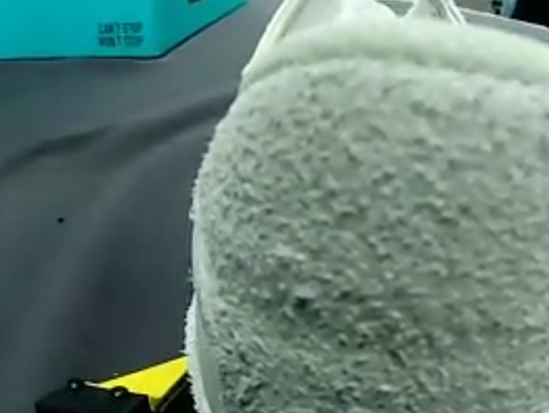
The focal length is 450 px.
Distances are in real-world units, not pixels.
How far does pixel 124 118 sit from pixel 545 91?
29.2 cm

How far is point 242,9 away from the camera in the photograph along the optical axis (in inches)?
25.40

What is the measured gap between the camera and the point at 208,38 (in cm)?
47.5

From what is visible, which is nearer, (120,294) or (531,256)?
(531,256)

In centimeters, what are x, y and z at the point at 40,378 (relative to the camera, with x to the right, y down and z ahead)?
(-8.3, 5.7, 12.9)

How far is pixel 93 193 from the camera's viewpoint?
0.218 metres

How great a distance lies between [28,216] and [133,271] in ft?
0.248

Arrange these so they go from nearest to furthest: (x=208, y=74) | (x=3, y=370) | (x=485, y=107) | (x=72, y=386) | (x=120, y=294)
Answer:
1. (x=485, y=107)
2. (x=72, y=386)
3. (x=3, y=370)
4. (x=120, y=294)
5. (x=208, y=74)

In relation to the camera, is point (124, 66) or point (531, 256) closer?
point (531, 256)

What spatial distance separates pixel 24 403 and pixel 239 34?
18.11 inches

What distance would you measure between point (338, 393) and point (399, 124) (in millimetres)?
33

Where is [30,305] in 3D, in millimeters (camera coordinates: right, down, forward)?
(-99, 39, 155)

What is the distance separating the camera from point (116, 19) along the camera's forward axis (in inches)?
15.43

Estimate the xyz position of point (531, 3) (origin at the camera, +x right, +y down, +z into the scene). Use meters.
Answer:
(1.170, -0.976, 1.671)

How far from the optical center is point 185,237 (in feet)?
0.631

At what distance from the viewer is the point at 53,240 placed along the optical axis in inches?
7.36

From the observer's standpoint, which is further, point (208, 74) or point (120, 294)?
point (208, 74)

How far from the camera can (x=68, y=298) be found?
159 mm

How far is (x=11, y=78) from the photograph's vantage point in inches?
14.79

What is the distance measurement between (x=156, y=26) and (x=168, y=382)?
0.382 m

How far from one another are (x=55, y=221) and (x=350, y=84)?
19.5cm

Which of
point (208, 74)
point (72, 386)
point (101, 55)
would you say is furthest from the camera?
point (101, 55)

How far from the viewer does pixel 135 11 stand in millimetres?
385
